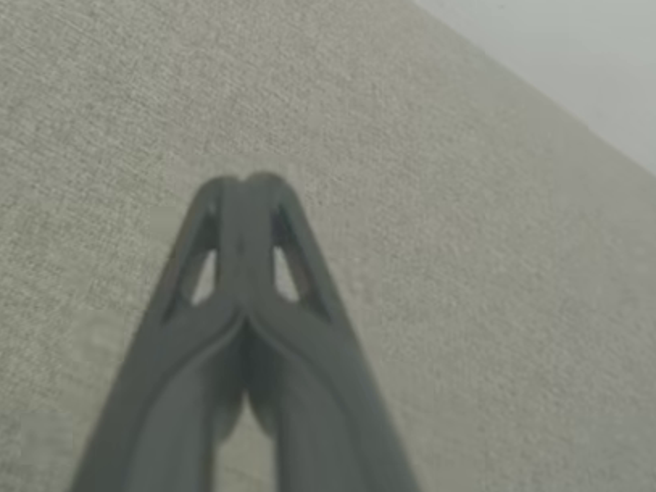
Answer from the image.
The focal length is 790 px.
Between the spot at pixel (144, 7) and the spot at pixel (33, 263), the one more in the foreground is the spot at pixel (33, 263).
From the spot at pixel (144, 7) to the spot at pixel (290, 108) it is 6.7cm.
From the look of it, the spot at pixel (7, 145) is 21.2cm from the camera.
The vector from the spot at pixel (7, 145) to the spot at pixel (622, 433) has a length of 25.2cm.
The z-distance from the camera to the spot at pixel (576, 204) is 41.6cm.
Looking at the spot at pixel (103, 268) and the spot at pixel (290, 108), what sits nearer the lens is the spot at pixel (103, 268).
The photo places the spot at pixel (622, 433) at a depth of 32.5cm.
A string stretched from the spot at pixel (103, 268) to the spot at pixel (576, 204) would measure 27.8cm.
